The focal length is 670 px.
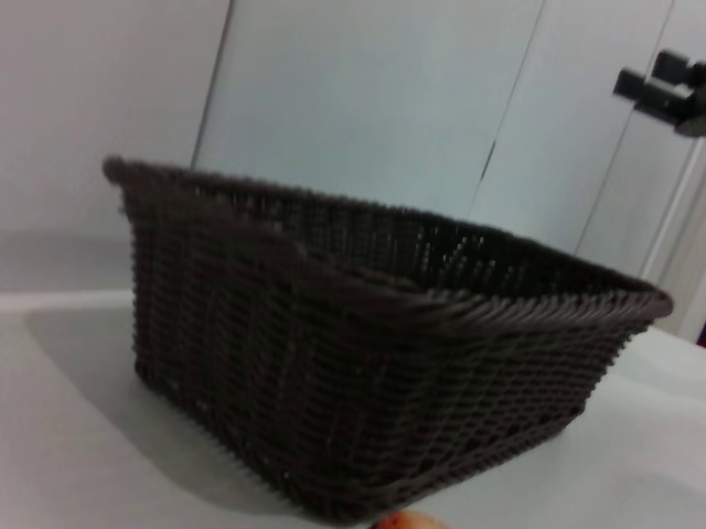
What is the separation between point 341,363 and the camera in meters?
0.266

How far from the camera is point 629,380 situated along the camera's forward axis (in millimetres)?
658

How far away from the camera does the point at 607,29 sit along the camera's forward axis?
753mm

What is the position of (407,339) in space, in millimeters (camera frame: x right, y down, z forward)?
(24, 28, 256)

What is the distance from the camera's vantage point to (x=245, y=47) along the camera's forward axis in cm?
45.0

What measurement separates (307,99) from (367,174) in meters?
0.101

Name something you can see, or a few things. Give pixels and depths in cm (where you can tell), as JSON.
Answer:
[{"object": "pastry", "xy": [409, 520]}, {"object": "basket", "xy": [365, 342], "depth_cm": 25.8}]

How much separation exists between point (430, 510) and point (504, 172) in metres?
0.470

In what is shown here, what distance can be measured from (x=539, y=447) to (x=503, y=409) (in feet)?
0.361

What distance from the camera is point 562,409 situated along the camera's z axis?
0.427 meters

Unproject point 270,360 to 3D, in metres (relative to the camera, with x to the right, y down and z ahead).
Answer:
(-0.032, 0.040, 0.290)

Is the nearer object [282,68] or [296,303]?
[296,303]

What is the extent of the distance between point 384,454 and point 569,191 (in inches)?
25.37

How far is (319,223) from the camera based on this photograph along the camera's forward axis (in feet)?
1.513

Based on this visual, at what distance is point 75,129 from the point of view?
40.0cm

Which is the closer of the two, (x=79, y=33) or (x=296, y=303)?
(x=296, y=303)

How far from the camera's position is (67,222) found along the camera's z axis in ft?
1.380

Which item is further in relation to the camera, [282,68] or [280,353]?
[282,68]
